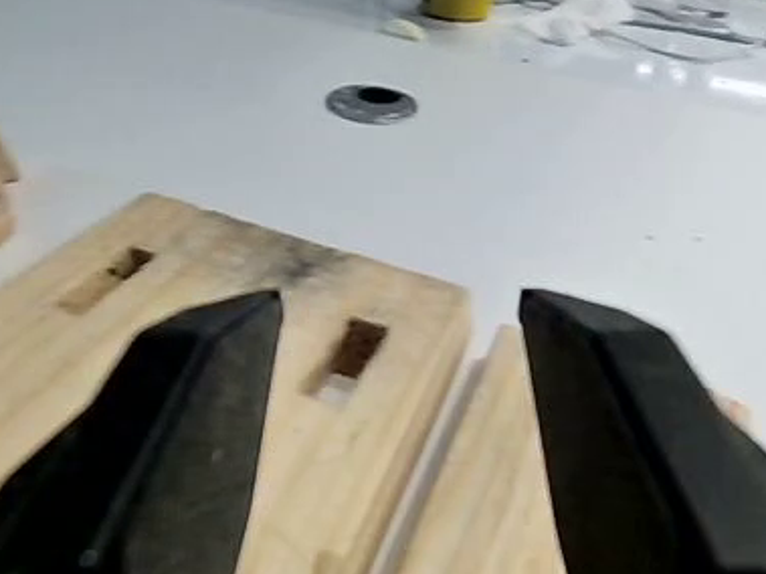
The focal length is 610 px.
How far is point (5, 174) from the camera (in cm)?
27.7
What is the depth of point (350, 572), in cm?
13.5
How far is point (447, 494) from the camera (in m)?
0.149
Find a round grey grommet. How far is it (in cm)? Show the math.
Location: (366, 106)
Endpoints: (326, 105), (417, 105)
Size in the image = 417 - 326 = 91 px
True size ~ 5.9 cm
Distance from the camera = focal length * true size / size in the image = 610 * 5.9 / 91 = 39.5 cm
